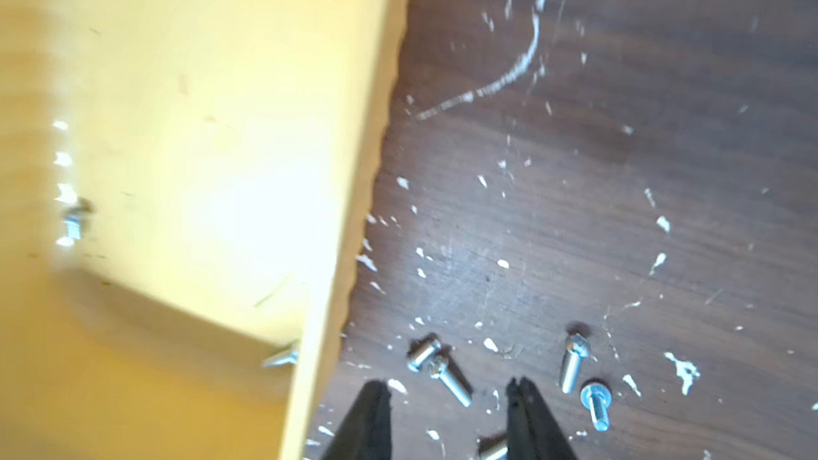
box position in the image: 223,19
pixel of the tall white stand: Not visible.
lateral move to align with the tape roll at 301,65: Can't see any tape roll.
